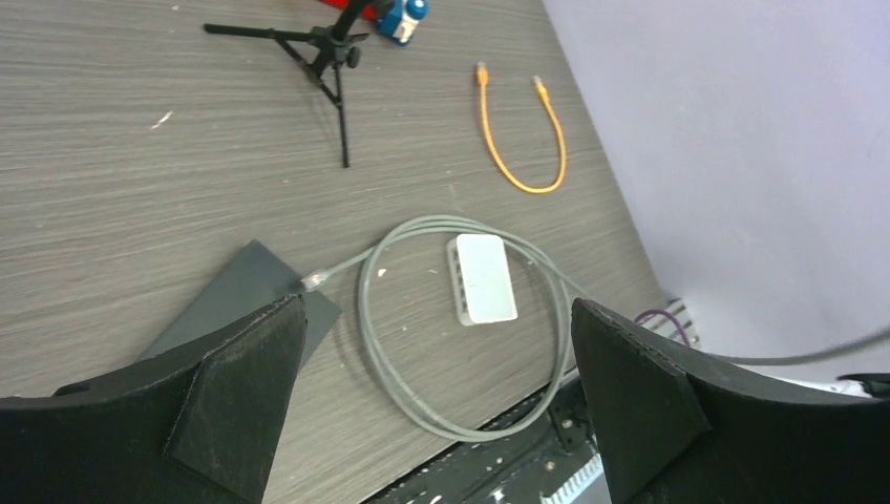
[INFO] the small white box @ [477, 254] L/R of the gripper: right
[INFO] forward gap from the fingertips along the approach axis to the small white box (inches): 10.1
